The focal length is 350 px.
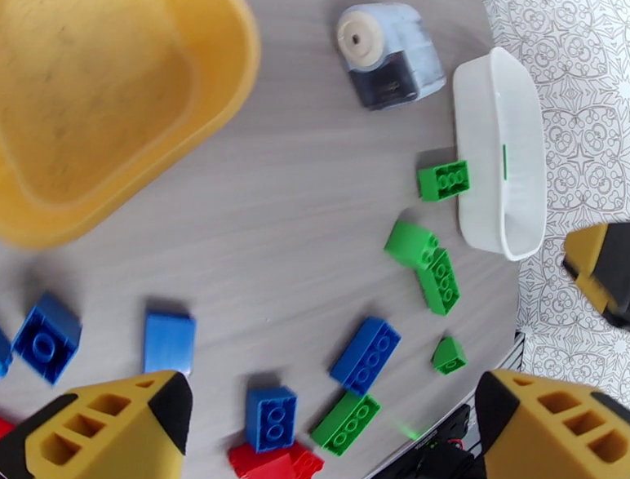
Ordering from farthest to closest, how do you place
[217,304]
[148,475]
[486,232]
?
1. [486,232]
2. [217,304]
3. [148,475]

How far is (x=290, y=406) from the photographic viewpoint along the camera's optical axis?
0.750 ft

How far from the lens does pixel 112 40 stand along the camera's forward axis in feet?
0.500

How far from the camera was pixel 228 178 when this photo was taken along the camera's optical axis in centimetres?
21.4

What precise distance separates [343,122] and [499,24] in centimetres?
44.9

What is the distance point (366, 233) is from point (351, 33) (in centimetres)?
16.5

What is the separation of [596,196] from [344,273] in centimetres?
44.7

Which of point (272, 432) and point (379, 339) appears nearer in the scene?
point (272, 432)

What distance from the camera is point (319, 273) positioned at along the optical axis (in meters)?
0.261

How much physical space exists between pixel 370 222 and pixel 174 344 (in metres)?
0.183

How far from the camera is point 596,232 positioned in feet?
0.514

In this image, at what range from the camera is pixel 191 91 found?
18.7 cm

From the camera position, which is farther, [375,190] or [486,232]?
[486,232]

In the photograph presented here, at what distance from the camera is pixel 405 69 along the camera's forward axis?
0.730 ft

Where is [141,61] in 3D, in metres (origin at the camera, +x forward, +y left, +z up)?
(0.167, 0.107, 0.108)

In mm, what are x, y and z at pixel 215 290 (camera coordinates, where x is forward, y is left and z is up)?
(214, 64, -33)

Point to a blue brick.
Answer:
(168, 342)

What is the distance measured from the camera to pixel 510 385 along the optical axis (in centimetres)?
7.5
